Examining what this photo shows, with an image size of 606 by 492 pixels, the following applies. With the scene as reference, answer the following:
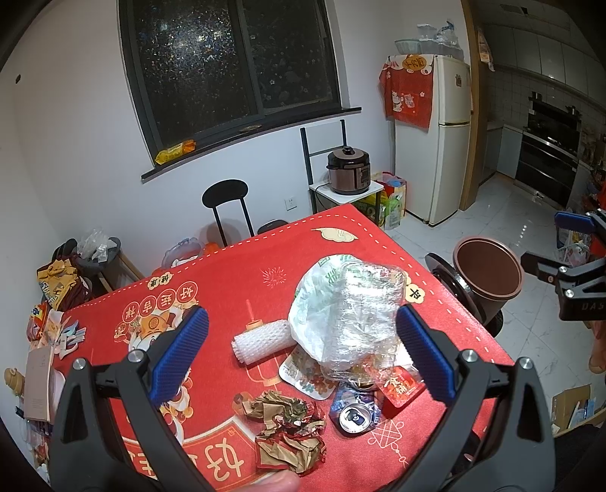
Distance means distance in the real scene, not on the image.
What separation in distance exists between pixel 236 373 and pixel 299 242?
1.337 feet

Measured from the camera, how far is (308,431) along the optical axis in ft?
0.864

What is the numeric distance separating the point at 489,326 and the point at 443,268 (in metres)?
0.436

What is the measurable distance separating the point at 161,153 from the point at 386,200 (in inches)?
62.08

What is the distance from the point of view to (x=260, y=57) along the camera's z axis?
3.755 feet

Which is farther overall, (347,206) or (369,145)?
(369,145)

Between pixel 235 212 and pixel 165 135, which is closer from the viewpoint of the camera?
pixel 165 135

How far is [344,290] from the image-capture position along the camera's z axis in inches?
12.95

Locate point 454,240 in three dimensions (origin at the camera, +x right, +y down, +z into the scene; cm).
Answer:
(119.6, -1.9, 156.7)

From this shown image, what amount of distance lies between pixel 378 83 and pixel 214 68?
1.228 metres

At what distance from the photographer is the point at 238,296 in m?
0.558

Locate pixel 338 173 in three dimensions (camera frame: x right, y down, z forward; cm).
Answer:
(21.7, -42.8, 138.3)

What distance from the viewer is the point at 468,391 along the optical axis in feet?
0.155

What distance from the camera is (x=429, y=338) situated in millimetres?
79

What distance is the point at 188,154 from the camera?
3.730 feet

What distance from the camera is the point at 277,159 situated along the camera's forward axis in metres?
1.462

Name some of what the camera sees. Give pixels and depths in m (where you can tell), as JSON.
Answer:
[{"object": "crumpled gold-and-red paper wrapper", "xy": [288, 432], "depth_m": 0.265}, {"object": "small red packet", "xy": [398, 388], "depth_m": 0.278}, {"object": "white foam mesh sleeve", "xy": [261, 340]}, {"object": "round brown waste bin", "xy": [489, 276], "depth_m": 0.615}, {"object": "crinkled clear plastic container", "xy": [360, 318]}, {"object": "red printed cloth", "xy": [235, 280], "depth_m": 0.601}]
